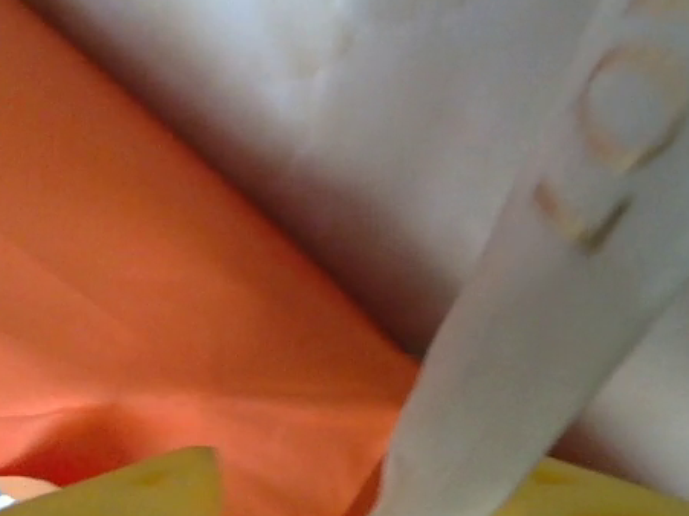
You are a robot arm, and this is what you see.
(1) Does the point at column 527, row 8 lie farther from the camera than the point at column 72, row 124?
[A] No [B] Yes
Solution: [A] No
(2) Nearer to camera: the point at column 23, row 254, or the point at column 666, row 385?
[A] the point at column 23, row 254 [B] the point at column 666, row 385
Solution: [B] the point at column 666, row 385
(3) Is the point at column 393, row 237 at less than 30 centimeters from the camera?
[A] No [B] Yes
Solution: [B] Yes
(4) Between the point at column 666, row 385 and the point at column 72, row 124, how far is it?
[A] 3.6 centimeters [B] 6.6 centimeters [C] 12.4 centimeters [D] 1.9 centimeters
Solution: [C] 12.4 centimeters
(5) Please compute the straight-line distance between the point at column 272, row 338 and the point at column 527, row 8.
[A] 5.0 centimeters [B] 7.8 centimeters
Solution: [B] 7.8 centimeters
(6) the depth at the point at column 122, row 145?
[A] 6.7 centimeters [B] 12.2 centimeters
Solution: [B] 12.2 centimeters
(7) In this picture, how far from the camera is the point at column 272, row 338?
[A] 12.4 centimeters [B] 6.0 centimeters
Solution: [A] 12.4 centimeters
